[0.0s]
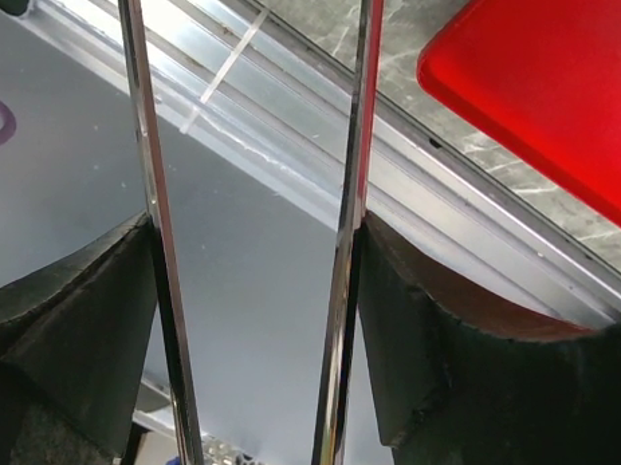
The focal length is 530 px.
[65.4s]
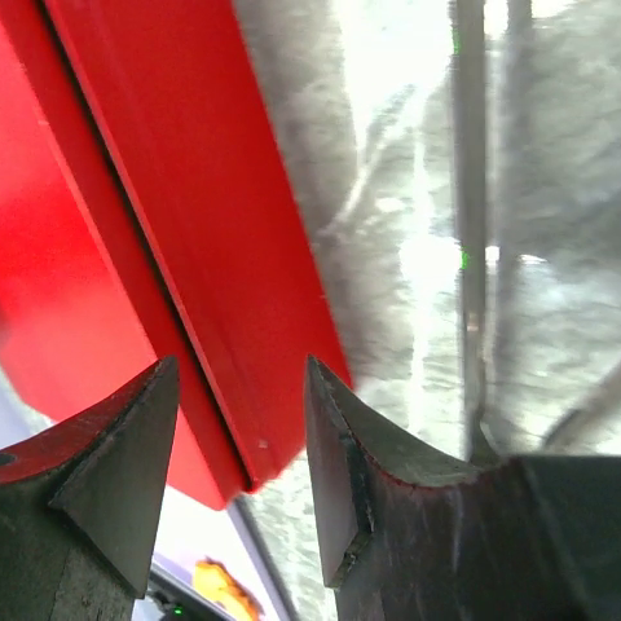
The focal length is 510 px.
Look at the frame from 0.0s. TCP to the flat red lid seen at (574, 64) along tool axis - 10.5 centimetres.
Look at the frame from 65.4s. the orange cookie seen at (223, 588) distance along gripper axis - 1.5 centimetres.
